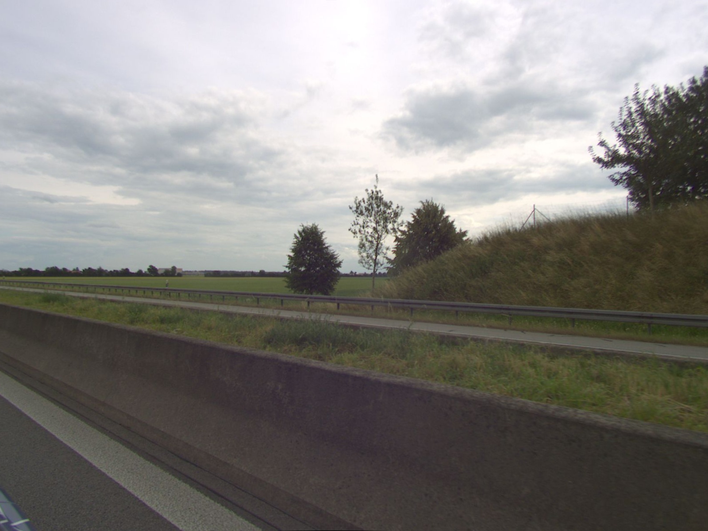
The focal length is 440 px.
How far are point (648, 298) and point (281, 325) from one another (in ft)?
43.7

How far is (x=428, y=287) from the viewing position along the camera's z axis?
73.1 ft

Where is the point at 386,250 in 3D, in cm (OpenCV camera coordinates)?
(210, -95, 2878)

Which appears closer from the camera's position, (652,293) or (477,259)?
(652,293)

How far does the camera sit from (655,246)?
19425 mm

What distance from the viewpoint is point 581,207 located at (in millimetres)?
23056

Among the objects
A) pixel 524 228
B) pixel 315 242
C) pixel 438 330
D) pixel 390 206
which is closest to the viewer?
pixel 438 330

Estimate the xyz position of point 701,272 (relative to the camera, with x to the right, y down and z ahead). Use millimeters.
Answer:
(12790, 241, 16894)

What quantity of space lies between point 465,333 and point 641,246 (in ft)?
37.0

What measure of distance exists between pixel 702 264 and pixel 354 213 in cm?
1771

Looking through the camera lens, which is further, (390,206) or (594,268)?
(390,206)

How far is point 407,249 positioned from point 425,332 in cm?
2326

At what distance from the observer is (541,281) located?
19.6m

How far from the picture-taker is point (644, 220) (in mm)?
21030

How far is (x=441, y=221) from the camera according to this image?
36.7 m

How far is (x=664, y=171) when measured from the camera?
2024 cm

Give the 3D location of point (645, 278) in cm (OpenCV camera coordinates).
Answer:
(1087, 46, 1699)

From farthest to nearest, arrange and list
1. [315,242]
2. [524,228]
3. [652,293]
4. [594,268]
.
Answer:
1. [315,242]
2. [524,228]
3. [594,268]
4. [652,293]

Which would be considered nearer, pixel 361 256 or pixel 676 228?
pixel 676 228

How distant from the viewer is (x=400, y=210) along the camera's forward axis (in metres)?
27.6

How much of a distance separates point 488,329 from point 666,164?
12189 millimetres

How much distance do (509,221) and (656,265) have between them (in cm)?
809

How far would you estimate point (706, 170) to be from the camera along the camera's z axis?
24070 mm
